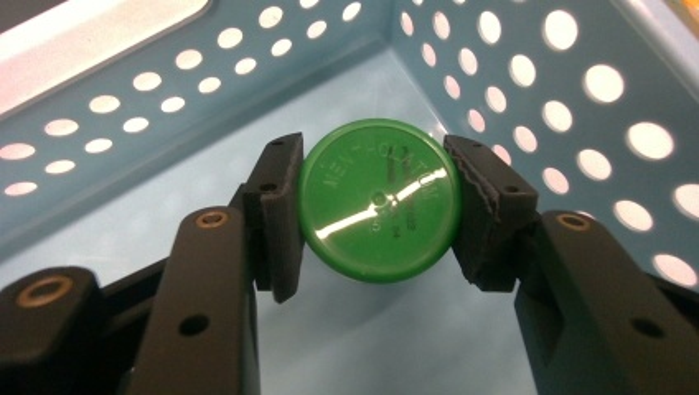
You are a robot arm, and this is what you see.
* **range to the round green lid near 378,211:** 77 mm
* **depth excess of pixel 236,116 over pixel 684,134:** 81 mm
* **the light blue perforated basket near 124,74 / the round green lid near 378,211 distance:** 93 mm
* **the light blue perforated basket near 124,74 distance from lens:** 110 mm
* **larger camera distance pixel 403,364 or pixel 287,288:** pixel 403,364
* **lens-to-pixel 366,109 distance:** 147 mm
